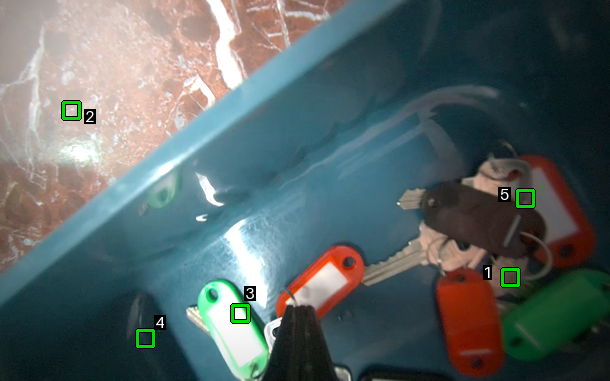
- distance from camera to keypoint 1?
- about 0.095 metres
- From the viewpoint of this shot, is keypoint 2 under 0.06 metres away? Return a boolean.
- false
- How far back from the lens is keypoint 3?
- about 0.108 metres
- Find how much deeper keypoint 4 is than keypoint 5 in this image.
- about 0.025 metres
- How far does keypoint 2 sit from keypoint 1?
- about 0.237 metres
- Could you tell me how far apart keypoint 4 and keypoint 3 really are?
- about 0.057 metres
